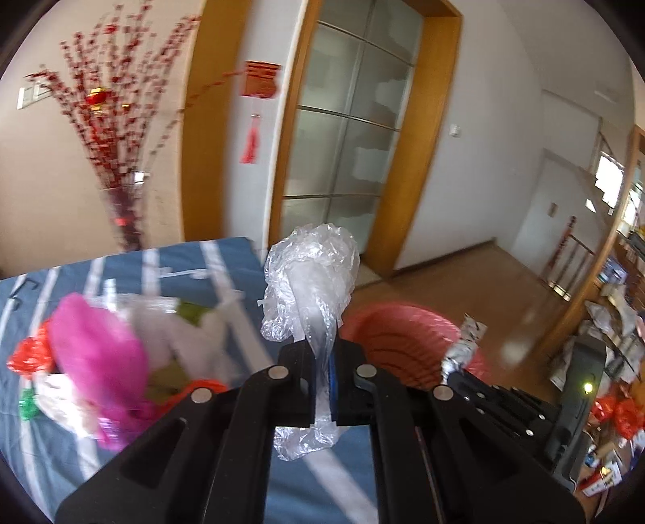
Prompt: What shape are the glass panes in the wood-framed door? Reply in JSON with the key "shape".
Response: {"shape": "rectangular"}

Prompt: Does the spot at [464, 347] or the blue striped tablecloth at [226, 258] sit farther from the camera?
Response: blue striped tablecloth

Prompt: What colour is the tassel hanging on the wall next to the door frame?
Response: The tassel is red.

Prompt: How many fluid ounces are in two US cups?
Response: 16 fluid ounces

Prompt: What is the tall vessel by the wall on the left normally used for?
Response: holding flowers or branches

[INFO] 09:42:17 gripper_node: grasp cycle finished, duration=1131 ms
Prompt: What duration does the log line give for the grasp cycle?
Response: 1131 ms

